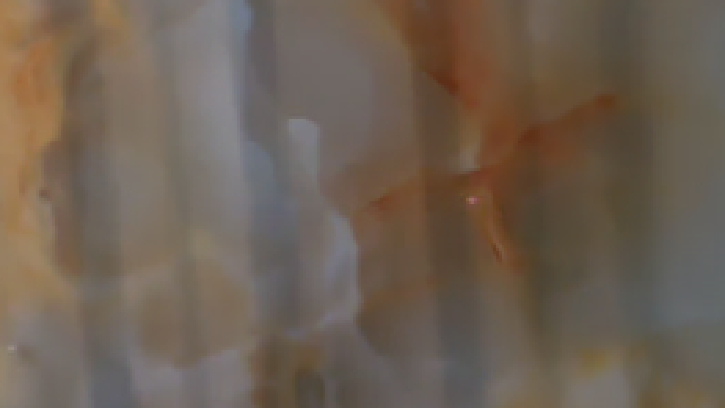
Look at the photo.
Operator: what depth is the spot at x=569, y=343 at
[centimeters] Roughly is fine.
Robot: Roughly 28cm
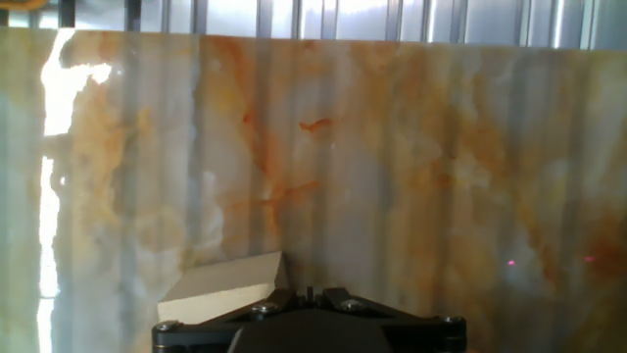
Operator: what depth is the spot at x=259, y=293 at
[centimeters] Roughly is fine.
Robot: Roughly 21cm
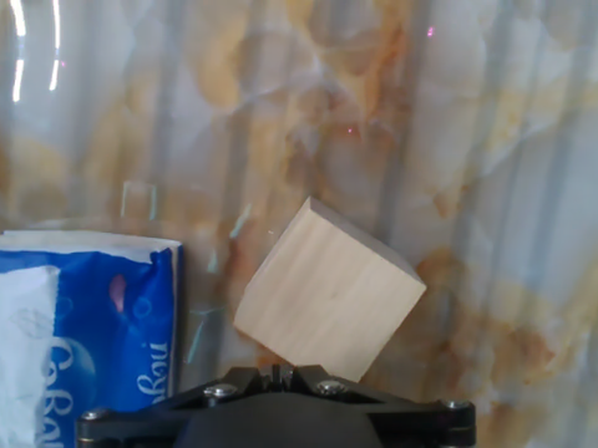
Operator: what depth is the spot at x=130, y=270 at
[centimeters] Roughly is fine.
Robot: Roughly 26cm
